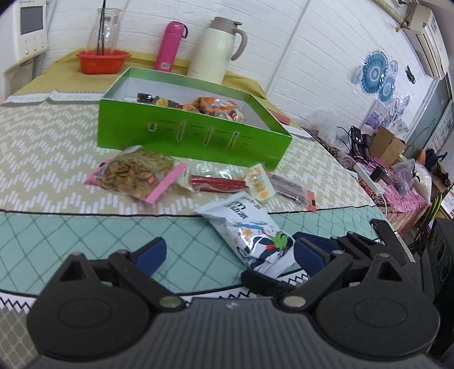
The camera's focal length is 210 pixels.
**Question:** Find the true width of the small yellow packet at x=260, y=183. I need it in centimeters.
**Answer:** Around 3.0 cm, I'd say.

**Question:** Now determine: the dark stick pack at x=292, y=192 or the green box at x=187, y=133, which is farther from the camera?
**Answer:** The dark stick pack is the more distant one.

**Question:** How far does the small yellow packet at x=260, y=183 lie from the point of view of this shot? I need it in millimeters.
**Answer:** Around 279 mm.

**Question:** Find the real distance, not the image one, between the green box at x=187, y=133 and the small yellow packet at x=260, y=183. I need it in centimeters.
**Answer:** Just about 11.5 cm.

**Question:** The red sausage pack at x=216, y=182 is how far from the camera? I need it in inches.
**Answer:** 10.1 in or so.

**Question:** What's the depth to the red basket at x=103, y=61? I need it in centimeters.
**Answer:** Depth: 42.3 cm.

